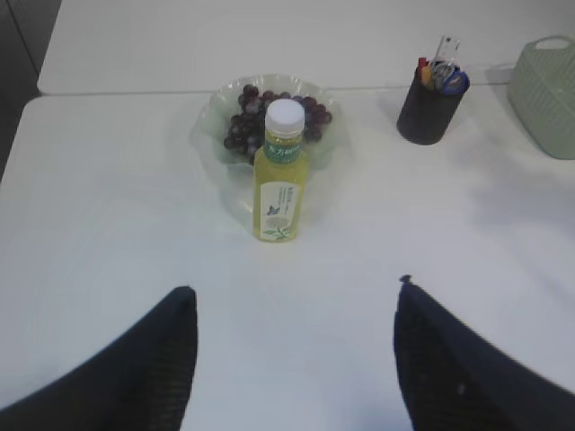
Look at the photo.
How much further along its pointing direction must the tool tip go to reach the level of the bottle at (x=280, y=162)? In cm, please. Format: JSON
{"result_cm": 36.0}

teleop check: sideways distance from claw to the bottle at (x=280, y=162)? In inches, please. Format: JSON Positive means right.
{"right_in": -0.5}

